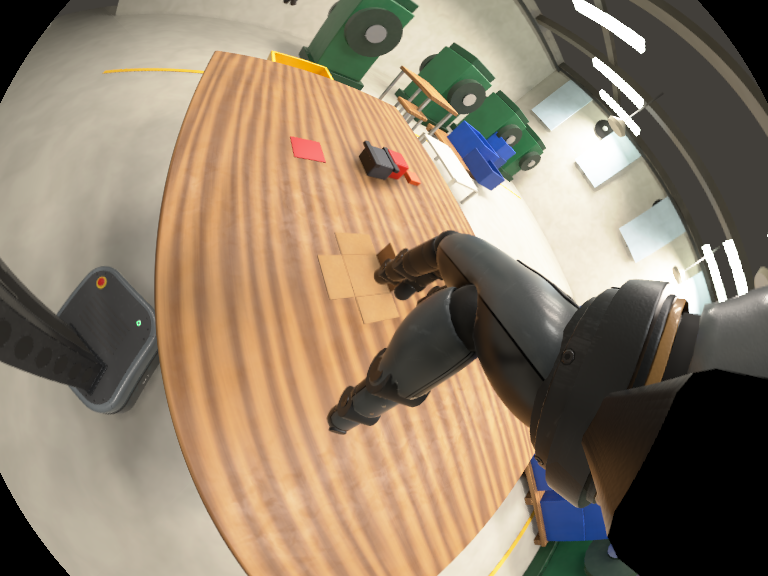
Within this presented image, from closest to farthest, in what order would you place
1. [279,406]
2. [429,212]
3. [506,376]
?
[506,376], [279,406], [429,212]

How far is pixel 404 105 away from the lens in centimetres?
260.8

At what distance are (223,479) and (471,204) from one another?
392.9 centimetres

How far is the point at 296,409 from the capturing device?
35.7cm

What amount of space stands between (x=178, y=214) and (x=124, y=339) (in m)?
0.60

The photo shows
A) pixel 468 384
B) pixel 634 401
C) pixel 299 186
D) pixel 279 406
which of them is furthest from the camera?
pixel 468 384

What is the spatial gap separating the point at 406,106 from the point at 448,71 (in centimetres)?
204.6

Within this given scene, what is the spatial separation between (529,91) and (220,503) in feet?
35.98

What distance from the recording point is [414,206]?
838 millimetres

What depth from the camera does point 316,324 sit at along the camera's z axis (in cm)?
44.6

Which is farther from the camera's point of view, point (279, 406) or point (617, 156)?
point (617, 156)

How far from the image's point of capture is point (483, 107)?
487.9 centimetres

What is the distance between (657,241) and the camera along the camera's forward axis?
4085mm

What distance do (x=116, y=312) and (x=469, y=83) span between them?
506.3 cm

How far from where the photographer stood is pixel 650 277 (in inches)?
174.73

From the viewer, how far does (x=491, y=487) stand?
50.5 centimetres

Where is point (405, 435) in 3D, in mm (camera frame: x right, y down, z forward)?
(42, 291, 448)

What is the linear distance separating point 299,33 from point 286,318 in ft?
20.90

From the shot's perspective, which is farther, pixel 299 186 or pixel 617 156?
pixel 617 156

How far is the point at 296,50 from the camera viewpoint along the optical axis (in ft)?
9.52

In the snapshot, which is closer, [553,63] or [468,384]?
[468,384]

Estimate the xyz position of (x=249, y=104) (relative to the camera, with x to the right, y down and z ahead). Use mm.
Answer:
(-419, -572, 579)

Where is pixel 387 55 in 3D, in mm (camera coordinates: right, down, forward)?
(86, -5727, 4492)
